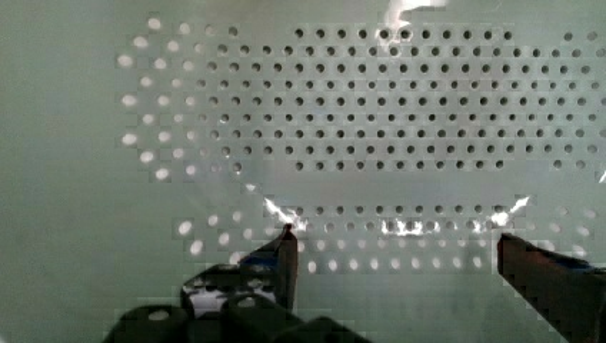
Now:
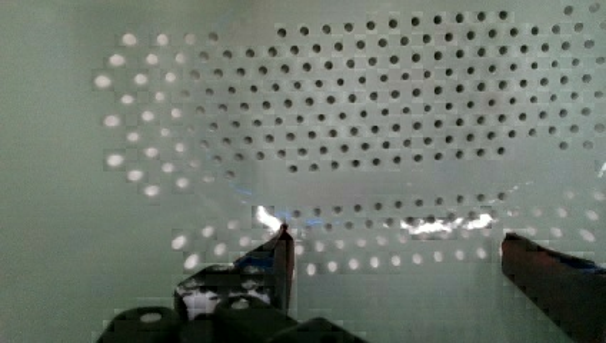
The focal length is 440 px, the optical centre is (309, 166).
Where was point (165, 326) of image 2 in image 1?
on the gripper
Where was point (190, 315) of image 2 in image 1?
on the gripper
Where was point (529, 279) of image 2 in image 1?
on the gripper
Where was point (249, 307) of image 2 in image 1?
on the gripper
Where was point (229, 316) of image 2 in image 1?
on the gripper
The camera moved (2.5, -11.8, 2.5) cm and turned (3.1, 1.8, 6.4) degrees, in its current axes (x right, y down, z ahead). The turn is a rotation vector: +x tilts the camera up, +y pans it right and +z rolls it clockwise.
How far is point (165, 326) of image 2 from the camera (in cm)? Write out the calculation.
Same point in image 1: it moves with the camera, so can't triangulate
Estimated depth ~ 9.3 cm
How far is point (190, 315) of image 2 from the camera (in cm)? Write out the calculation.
Same point in image 1: it moves with the camera, so can't triangulate
Estimated depth ~ 10.5 cm
